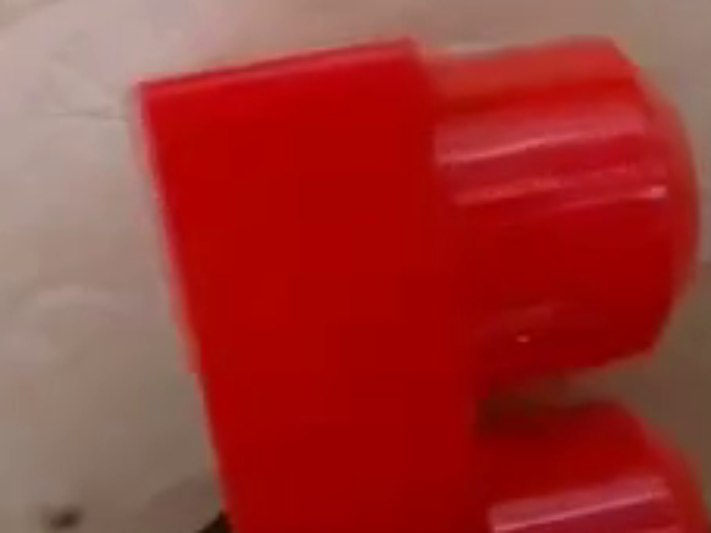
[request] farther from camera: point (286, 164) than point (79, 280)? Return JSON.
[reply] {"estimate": false}
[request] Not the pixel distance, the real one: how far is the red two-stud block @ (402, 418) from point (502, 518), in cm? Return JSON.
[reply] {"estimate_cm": 1.6}
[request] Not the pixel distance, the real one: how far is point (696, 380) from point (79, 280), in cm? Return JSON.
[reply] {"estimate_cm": 5.3}
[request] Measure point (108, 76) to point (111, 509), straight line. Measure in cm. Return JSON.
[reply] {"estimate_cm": 3.8}
